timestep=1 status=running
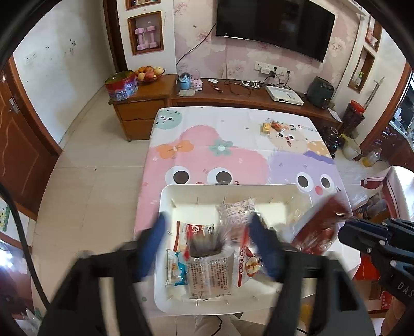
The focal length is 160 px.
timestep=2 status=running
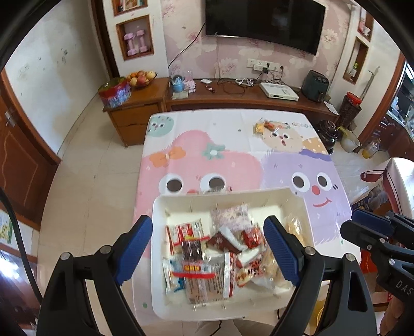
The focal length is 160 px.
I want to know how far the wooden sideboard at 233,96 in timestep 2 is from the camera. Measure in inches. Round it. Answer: 46 in.
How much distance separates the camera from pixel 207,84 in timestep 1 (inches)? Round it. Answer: 51 in.
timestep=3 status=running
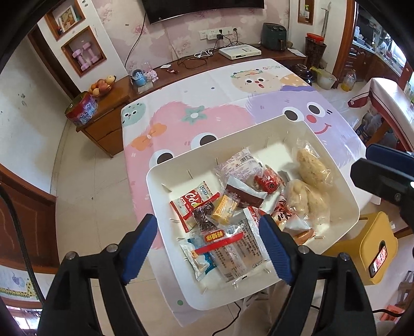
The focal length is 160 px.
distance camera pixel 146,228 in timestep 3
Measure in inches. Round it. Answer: 4 in.
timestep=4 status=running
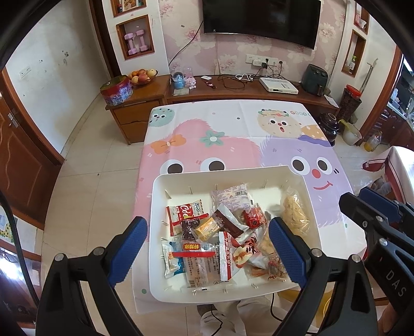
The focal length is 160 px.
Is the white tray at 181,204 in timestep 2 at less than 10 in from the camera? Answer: No.
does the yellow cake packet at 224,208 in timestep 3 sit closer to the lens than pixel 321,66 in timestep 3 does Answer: Yes.
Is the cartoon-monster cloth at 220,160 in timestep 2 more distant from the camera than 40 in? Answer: No.
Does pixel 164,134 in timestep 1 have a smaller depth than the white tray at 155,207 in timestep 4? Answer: No.
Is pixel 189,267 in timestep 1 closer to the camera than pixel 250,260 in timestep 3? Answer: No.
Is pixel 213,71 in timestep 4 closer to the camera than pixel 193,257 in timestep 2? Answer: No.
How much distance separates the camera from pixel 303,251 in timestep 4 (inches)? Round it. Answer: 3 in.
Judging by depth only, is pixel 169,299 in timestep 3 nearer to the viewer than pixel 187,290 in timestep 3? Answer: No.
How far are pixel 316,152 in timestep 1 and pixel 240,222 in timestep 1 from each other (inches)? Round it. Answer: 17 in.
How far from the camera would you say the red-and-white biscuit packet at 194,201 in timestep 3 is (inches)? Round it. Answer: 12 in.
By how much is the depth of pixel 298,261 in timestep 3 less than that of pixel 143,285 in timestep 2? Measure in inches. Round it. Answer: 8 in.
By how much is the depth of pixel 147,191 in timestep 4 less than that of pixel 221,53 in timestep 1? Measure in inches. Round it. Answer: 29 in.
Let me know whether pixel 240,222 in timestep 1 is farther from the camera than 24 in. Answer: No.
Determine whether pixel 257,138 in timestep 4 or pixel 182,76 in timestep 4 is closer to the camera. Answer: Pixel 257,138 in timestep 4.
